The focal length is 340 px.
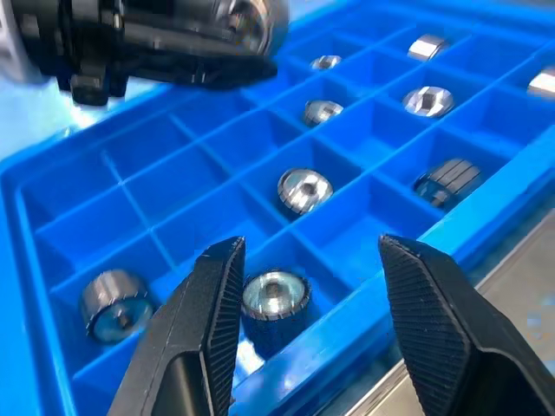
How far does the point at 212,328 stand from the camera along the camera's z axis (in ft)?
0.214

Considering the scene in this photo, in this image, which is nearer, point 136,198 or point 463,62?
point 136,198

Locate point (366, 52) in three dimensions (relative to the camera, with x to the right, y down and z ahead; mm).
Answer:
(71, -121, 263)

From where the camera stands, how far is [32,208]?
0.201 m

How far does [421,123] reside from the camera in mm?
206

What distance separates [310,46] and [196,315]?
27.7cm

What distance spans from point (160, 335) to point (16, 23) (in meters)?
0.130

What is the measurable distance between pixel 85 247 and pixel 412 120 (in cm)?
21.0

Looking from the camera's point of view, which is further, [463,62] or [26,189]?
[463,62]

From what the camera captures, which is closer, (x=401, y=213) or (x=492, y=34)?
(x=401, y=213)

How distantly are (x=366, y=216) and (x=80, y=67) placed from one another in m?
0.161

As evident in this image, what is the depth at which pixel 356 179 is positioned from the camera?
179mm

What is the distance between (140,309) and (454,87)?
23.5cm

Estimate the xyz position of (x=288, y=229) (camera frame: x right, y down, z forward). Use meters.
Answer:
(0.007, 0.009, 0.163)

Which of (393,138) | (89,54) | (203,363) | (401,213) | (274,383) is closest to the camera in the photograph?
(203,363)

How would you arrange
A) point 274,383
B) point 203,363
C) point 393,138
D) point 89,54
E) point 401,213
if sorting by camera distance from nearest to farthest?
point 203,363 → point 274,383 → point 89,54 → point 401,213 → point 393,138

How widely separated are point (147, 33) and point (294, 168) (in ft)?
0.336

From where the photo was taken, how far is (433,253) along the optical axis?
8.2 centimetres

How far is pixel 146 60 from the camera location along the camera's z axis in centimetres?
14.6

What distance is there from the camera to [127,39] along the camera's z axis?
5.32 inches

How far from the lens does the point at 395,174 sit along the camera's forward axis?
19.7 cm

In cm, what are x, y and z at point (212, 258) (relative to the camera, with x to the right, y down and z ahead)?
(-1.5, 1.2, 8.3)

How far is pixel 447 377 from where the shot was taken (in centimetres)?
6.6
